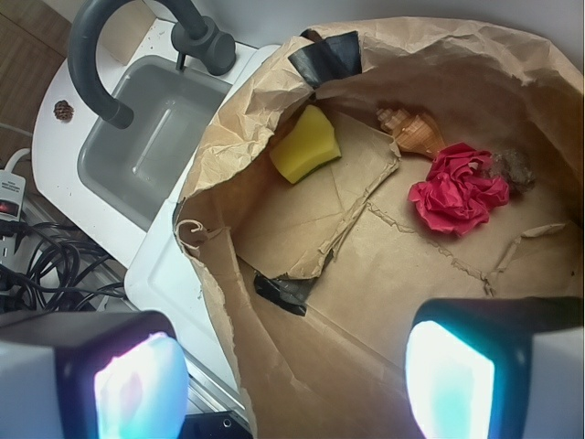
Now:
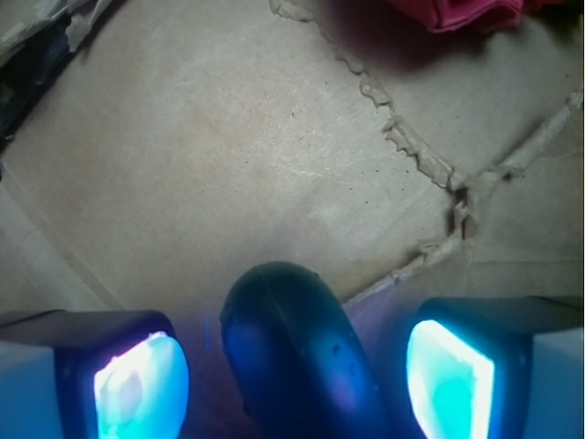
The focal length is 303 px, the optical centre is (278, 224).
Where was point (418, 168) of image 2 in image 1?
[468, 274]
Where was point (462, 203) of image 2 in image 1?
[487, 284]
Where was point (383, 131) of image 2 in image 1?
[451, 264]
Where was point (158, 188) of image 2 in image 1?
[375, 301]
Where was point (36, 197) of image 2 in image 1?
[327, 313]
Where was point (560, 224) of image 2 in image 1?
[531, 281]
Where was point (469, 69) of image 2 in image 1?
[477, 233]
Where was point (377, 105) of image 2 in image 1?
[446, 256]
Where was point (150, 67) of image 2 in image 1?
[361, 259]
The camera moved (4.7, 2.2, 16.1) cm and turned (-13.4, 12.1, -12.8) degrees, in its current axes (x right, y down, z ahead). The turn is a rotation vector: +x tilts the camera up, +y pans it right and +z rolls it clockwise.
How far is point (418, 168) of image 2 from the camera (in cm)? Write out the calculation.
In image 1: (468, 274)
Lens distortion: too large to triangulate
Estimated depth ≈ 7.7 cm
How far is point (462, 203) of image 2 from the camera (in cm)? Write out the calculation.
In image 1: (487, 284)
Lens distortion: too large to triangulate
Estimated depth ≈ 7.5 cm
